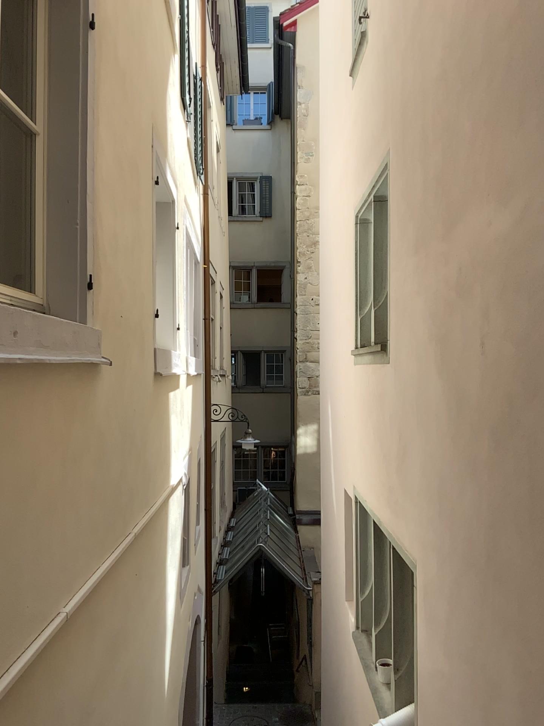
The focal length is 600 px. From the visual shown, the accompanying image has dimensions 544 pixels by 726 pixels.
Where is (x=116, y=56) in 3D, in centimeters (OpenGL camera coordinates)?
(-77, 149, -295)

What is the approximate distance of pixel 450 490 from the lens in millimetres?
2799

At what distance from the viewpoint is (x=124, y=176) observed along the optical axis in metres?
3.08

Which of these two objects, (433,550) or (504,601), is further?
(433,550)

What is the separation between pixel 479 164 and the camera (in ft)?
7.91

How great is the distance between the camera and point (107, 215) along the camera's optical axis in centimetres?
286

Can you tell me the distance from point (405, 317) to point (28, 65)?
238cm

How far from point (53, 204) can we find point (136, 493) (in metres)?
1.65

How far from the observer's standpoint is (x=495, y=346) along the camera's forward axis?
2.25 m

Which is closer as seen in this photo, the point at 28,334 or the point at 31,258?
the point at 28,334

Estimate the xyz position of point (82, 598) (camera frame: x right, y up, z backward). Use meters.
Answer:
(-0.76, -0.94, -2.40)

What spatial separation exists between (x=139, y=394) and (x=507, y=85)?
7.67 ft

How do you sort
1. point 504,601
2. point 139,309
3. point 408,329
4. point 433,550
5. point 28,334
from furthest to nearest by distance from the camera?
1. point 408,329
2. point 139,309
3. point 433,550
4. point 504,601
5. point 28,334

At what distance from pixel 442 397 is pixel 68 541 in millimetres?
1798

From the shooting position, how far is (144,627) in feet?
12.5

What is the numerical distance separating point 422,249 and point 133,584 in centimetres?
250

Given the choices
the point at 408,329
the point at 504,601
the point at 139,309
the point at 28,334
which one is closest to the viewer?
the point at 28,334

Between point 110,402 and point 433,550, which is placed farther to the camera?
point 433,550

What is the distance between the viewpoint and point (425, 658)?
129 inches

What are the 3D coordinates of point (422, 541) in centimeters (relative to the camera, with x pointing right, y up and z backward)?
(81, -98, -328)

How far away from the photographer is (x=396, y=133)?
3.80 meters

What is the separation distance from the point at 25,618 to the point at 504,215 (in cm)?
209

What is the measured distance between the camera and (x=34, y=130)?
2.51m
